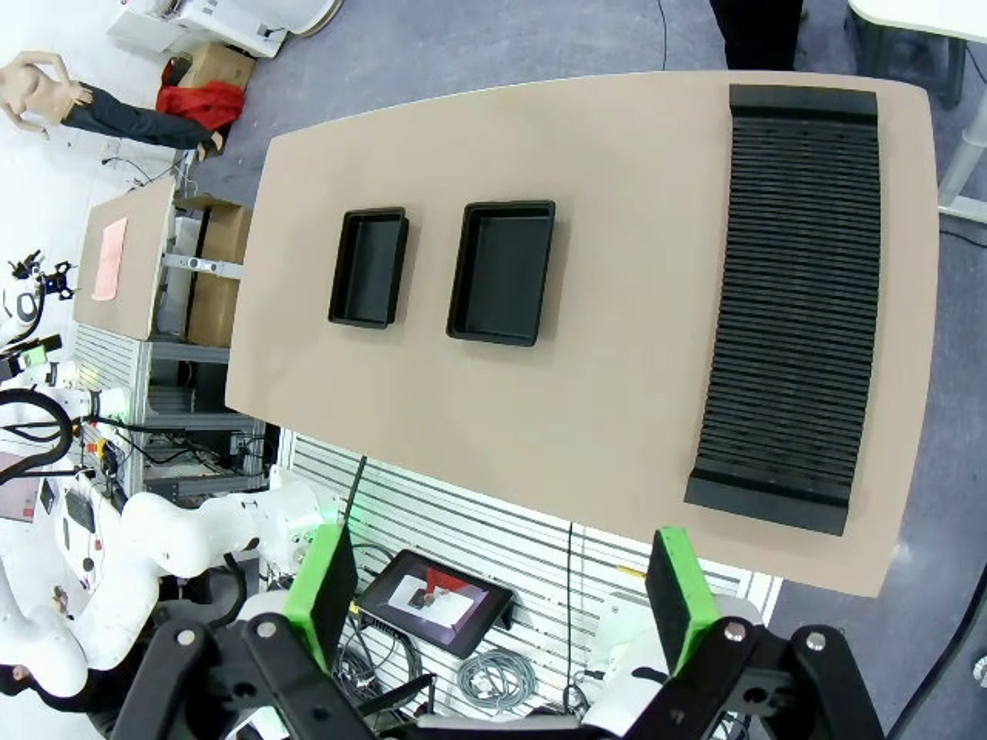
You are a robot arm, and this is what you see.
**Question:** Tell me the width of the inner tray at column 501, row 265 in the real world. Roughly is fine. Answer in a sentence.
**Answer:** The inner tray at column 501, row 265 measures 126 mm across.

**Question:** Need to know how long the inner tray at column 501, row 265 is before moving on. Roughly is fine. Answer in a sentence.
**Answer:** At full length, the inner tray at column 501, row 265 measures close to 190 mm.

